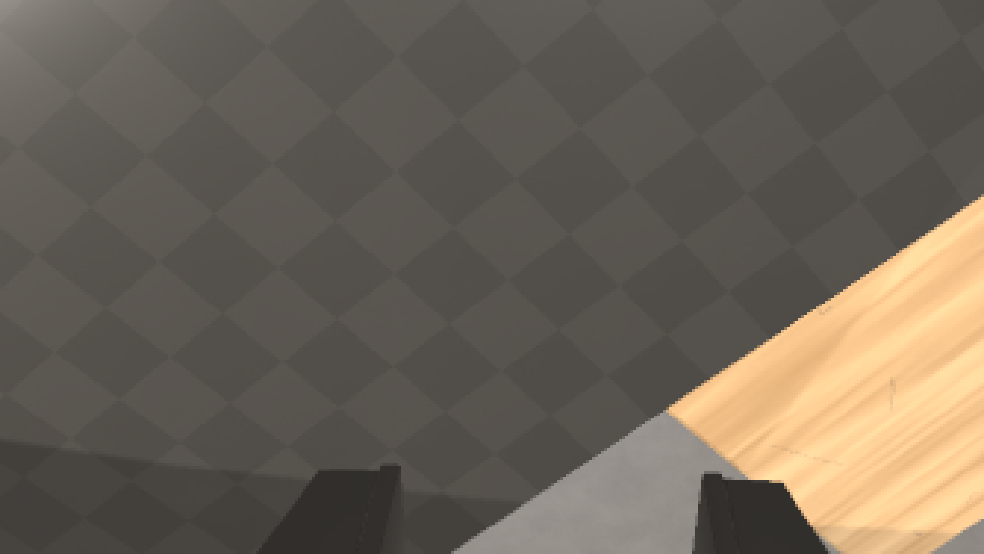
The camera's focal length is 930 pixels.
Distance from the fingertips to the point at (x=45, y=198): 19.2 cm.
